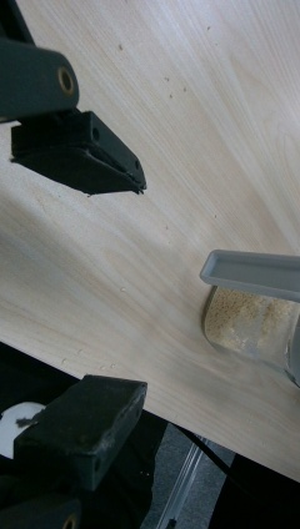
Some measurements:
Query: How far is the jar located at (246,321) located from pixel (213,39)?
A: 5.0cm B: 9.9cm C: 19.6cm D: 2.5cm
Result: C: 19.6cm
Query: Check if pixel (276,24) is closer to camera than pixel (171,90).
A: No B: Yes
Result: A: No
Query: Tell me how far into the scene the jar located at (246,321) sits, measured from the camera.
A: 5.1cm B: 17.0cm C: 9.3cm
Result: B: 17.0cm
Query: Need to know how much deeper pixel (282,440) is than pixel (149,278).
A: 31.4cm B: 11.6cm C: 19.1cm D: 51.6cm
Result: B: 11.6cm
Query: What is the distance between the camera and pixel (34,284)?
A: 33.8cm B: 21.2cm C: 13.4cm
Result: C: 13.4cm
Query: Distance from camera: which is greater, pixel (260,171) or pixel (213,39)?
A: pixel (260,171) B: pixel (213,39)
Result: A: pixel (260,171)
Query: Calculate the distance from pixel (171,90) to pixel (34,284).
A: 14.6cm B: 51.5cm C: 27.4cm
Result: A: 14.6cm
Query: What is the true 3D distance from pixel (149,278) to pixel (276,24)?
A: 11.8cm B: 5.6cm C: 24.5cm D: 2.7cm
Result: C: 24.5cm
